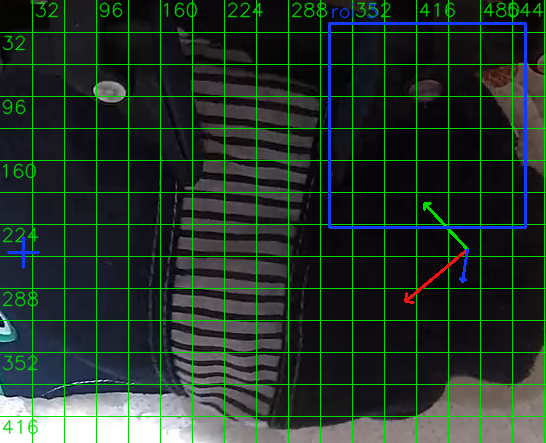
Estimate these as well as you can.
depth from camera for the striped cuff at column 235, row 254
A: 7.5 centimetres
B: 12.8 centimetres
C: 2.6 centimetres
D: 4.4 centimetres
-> B
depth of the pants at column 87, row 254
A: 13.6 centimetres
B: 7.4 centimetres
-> A
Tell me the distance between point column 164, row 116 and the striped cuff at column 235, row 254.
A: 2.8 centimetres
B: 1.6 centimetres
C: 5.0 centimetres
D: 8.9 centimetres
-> C
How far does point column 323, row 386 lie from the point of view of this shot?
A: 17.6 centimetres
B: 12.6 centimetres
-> B
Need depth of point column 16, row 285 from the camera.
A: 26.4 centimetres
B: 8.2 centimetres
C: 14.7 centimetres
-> C
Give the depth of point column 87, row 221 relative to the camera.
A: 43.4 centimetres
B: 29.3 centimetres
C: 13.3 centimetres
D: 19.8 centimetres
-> C
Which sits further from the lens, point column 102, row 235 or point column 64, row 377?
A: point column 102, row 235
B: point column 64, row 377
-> B
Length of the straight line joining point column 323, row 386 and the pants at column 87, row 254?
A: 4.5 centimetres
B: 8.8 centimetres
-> B
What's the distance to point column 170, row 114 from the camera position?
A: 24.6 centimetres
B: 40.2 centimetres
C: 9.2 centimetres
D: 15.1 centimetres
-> C
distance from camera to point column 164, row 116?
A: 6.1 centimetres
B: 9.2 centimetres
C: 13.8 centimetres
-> B
